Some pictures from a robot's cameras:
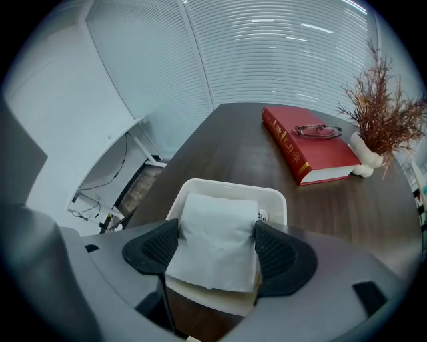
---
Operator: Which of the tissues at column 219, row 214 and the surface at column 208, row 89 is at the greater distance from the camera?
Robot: the surface at column 208, row 89
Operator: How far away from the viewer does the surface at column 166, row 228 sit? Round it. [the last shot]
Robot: 7 centimetres
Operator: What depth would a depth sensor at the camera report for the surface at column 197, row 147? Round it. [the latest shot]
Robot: 30 centimetres
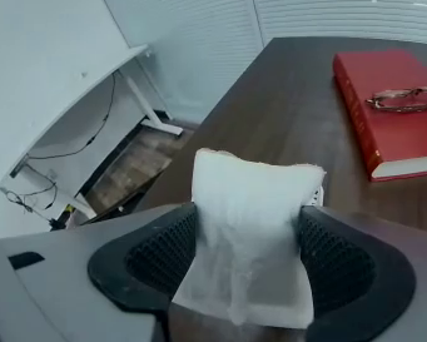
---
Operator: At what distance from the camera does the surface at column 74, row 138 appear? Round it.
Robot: 136 centimetres
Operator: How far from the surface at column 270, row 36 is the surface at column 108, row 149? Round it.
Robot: 166 centimetres
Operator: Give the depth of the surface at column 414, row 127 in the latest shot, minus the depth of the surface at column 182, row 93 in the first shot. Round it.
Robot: -51 centimetres
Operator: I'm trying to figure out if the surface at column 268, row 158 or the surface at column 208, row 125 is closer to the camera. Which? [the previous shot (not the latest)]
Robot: the surface at column 268, row 158
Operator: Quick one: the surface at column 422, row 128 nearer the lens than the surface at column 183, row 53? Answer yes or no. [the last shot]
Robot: yes
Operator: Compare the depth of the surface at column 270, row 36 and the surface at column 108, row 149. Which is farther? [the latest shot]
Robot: the surface at column 108, row 149
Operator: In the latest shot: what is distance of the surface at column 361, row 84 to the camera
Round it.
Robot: 22 centimetres
